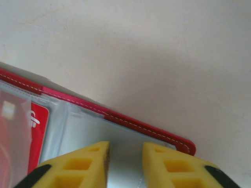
depth of the spot at x=111, y=115
(Unit: cm) Answer: Somewhere near 9.6 centimetres.
From the camera, how far is the spot at x=190, y=49? (Unit: cm) Answer: Approximately 8.4 centimetres.
Report the depth value at the spot at x=37, y=11. (Unit: cm) Answer: Looks like 9.3 centimetres.
the depth at the spot at x=194, y=35? (Unit: cm) Answer: Its depth is about 8.2 centimetres.
